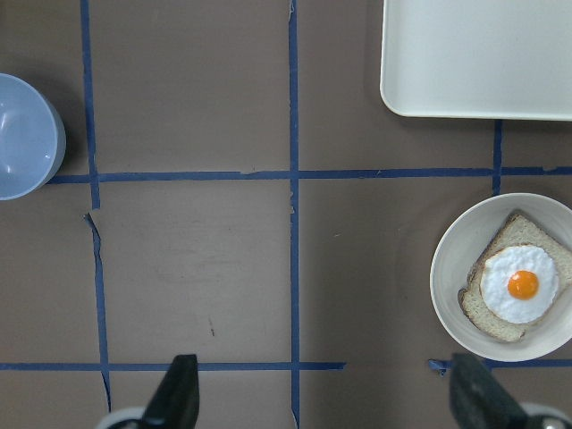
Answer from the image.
In which direction and by how much should the end effector translate sideways to align with the plate at (469, 234)? A rough figure will do.
0.20 m right
Find: distance between gripper tips and the egg-topped slice at (519, 281). A rough figure will do.
0.40 m
If we only count the gripper's forward direction, how far is the plate at (469, 234) from the fingertips? A rough figure will do.
0.34 m
